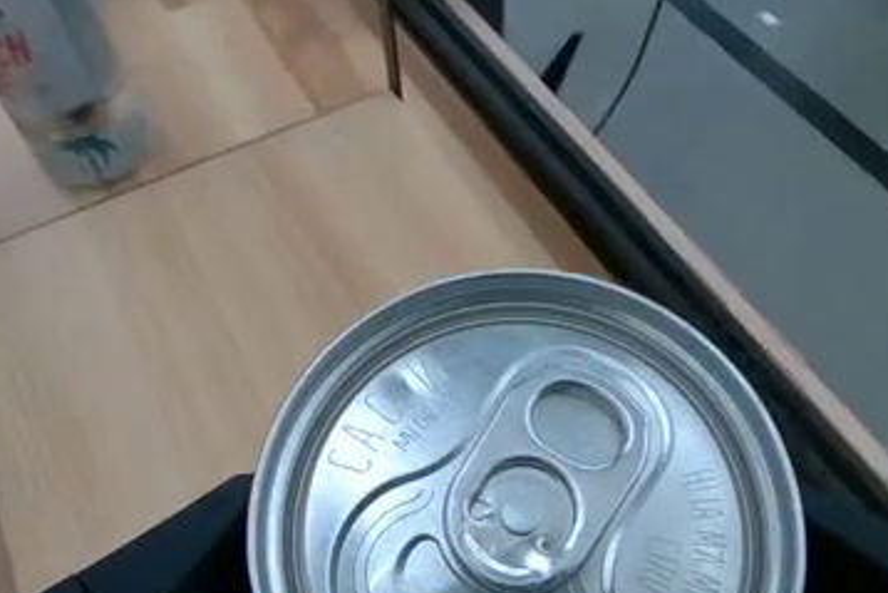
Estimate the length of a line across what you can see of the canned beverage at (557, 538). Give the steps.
Real size ≈ 5.4 cm
Edges: (249, 538), (802, 538)
Size in pixels = 802 - 249 = 553 px
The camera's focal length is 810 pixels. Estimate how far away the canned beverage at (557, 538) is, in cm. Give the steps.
Distance from the camera = focal length × real size / size in pixels = 810 × 5.4 / 553 = 7.9 cm
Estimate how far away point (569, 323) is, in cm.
8.8
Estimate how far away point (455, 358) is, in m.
0.087
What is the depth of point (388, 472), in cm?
8.0
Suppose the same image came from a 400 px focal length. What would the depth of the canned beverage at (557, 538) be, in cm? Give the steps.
Distance from the camera = focal length × real size / size in pixels = 400 × 5.4 / 553 = 3.9 cm
